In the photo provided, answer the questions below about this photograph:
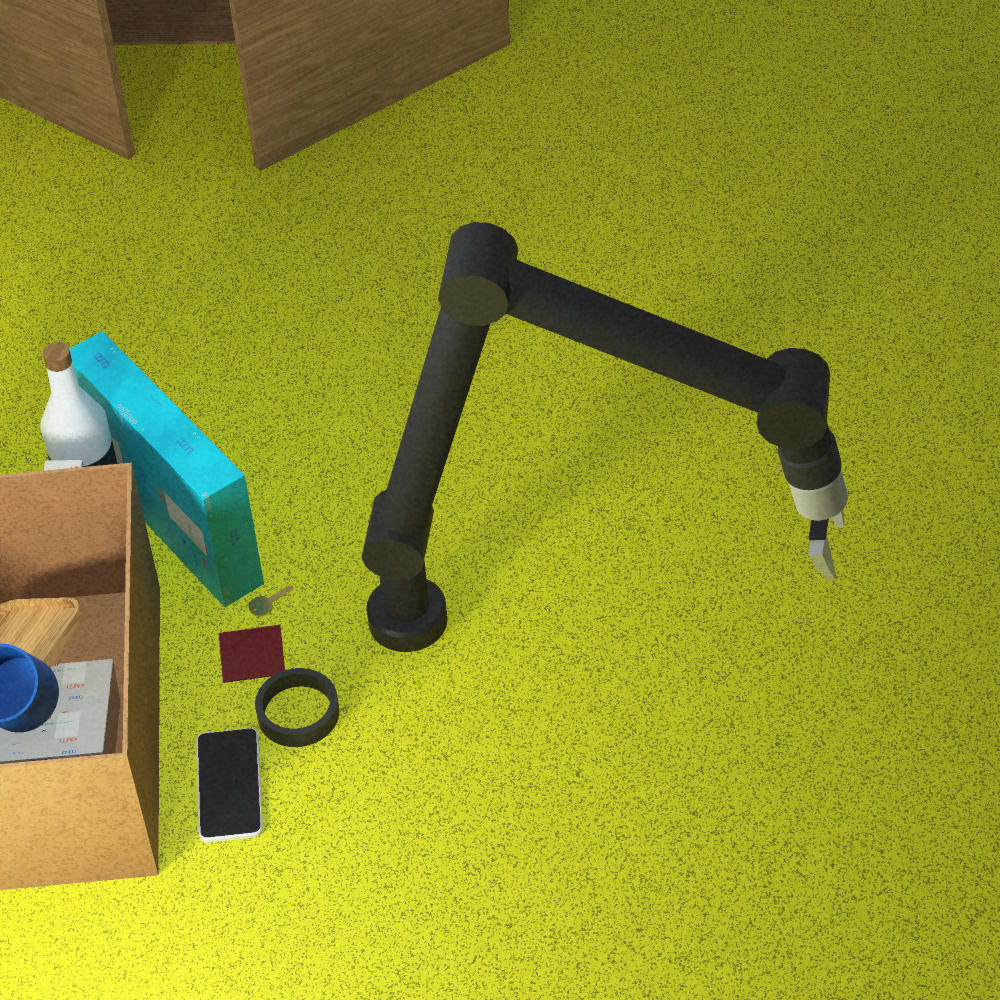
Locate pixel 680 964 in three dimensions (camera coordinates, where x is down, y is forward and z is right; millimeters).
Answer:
(480, 2692, 187)

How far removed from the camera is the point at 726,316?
3.31m

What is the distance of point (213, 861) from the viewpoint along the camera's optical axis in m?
2.80

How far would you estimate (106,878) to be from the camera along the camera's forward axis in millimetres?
2789

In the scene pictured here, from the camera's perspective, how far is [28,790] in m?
2.66

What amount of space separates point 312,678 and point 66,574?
324mm

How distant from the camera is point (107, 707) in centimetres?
283.5

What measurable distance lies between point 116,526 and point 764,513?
76.1 cm

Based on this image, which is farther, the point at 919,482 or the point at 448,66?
the point at 448,66

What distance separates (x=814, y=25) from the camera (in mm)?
3679

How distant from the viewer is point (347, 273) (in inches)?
133.46

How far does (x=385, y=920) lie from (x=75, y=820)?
341mm

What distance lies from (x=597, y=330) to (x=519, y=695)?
53.7 cm

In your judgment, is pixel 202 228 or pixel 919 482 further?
pixel 202 228

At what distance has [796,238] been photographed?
3.40m

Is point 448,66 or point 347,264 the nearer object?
point 347,264

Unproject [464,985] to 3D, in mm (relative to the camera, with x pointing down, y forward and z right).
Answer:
(501, 2688, -37)

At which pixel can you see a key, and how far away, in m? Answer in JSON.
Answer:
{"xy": [266, 602], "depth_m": 3.030}
